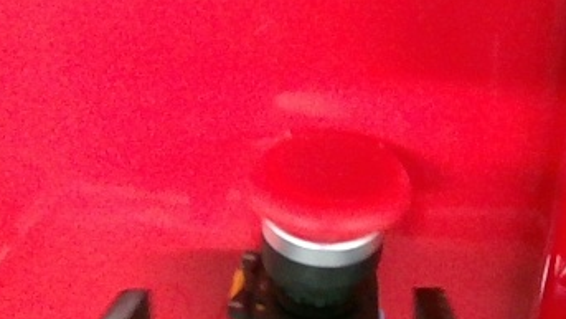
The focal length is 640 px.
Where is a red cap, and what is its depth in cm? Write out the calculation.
Location: (327, 185)
Opposite edges: (253, 186), (410, 186)
Apparent span = 410 - 253 = 157 px
Actual span ≈ 3.5 cm
Depth = focal length * actual span / apparent span = 640 * 3.5 / 157 = 14.3 cm
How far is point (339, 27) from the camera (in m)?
0.15
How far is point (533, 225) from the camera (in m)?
0.17
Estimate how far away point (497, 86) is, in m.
0.16
